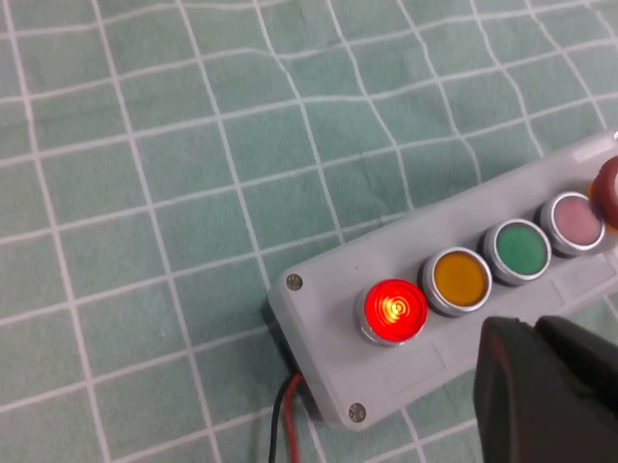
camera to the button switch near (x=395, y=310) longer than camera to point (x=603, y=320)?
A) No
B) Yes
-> A
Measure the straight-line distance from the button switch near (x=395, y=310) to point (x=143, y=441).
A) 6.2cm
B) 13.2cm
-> B
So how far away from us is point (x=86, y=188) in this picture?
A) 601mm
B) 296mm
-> B
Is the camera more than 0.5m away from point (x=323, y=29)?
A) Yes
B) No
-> B
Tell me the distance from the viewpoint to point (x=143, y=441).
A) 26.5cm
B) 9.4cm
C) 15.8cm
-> A
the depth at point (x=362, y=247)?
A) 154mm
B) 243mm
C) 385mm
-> B
